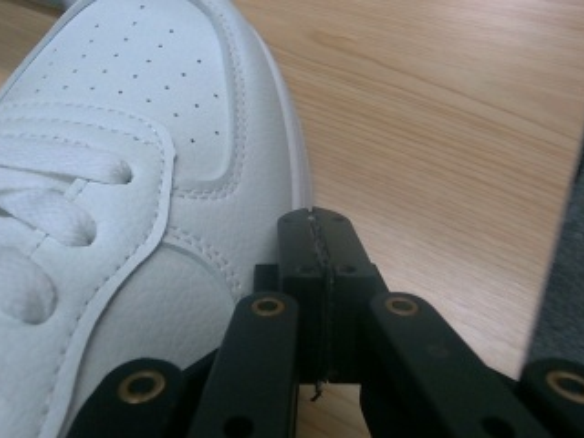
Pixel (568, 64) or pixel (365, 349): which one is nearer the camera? Pixel (365, 349).
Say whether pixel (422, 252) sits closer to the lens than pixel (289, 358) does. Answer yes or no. No.
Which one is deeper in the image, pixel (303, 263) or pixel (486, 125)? Pixel (486, 125).
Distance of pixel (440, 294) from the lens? 0.136 meters.
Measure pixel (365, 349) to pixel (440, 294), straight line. 0.071 meters.
